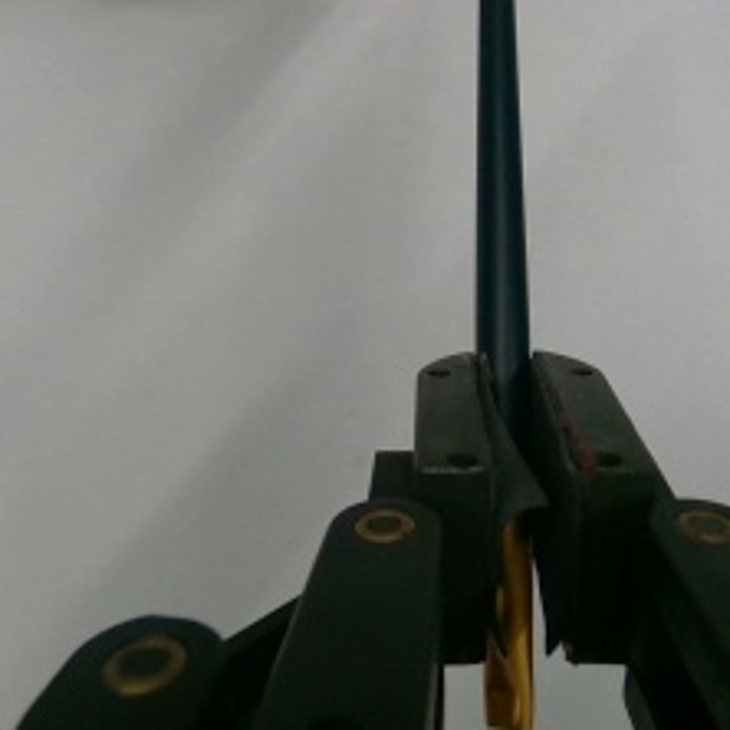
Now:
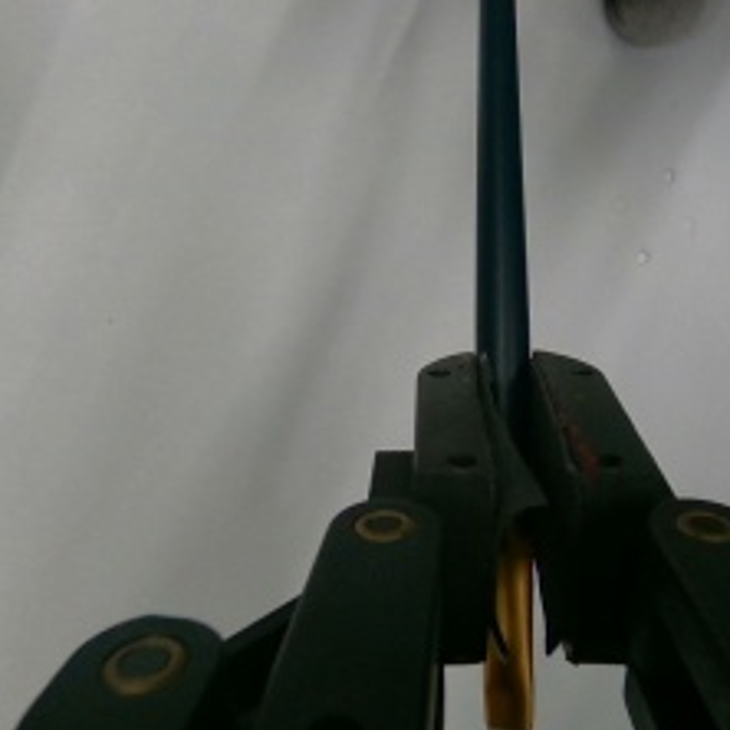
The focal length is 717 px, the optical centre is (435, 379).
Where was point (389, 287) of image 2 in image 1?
[668, 181]
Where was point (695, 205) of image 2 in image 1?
out of view
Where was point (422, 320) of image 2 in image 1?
[692, 219]
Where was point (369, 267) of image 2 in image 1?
[655, 158]
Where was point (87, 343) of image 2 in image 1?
[373, 159]
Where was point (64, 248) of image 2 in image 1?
[379, 69]
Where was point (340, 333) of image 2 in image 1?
[611, 211]
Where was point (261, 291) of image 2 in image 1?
[548, 153]
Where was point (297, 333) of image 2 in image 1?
[571, 201]
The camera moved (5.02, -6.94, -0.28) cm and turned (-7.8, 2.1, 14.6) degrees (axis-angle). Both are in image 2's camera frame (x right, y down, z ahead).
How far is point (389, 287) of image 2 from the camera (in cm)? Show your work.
Match in image 1: (668, 181)
Lens distortion: small
Corrected for the turn = (668, 181) rotated by (7.8, -2.1, -14.6) degrees = (579, 22)
Shift in y = 22 − 287 = -265 px
Pixels from centre = 22 − 379 = -357 px
Depth = (focal length × move down − pixels from centre × move ahead) / shift = (717 × (-6.94) − (-357) × (-0.28)) / (-265) = (-4975.98 − 99.96) / (-265) = -5075.94 / (-265) = 19.2 cm
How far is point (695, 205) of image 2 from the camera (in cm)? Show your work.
Match in image 1: out of view, so can't triangulate
Estimated depth ≈ 19.1 cm
